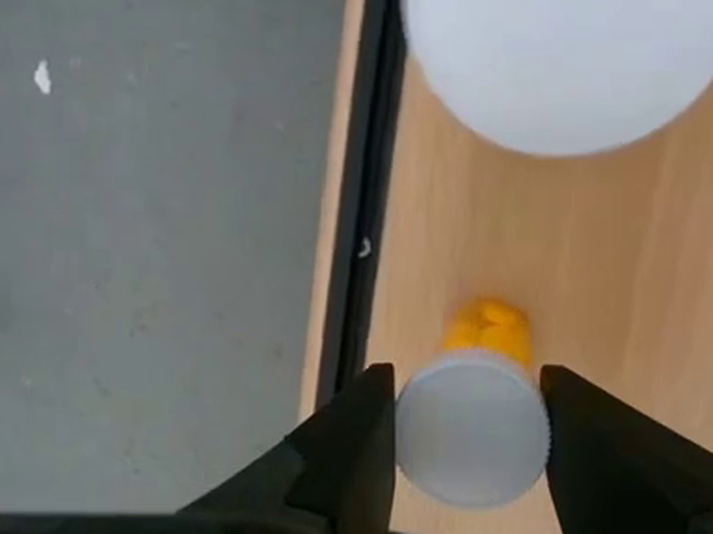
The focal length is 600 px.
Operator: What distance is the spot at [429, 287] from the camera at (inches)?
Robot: 6.0 inches
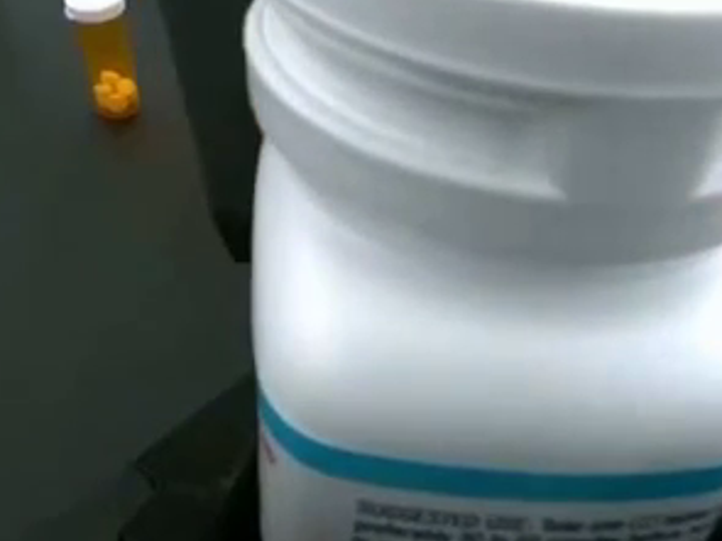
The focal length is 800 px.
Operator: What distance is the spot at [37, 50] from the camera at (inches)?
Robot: 17.0 inches
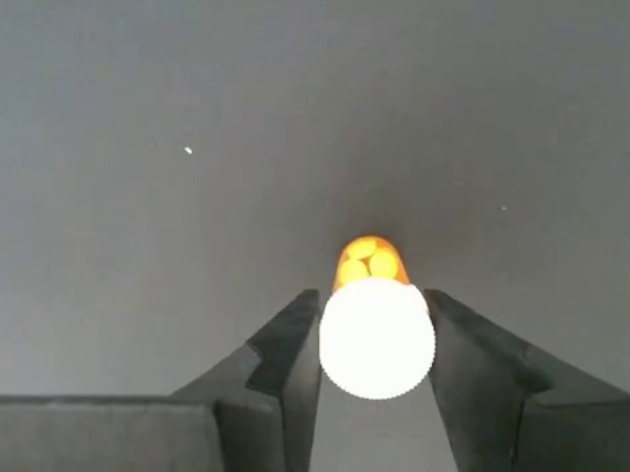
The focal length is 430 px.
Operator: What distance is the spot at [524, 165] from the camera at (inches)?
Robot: 5.8 inches
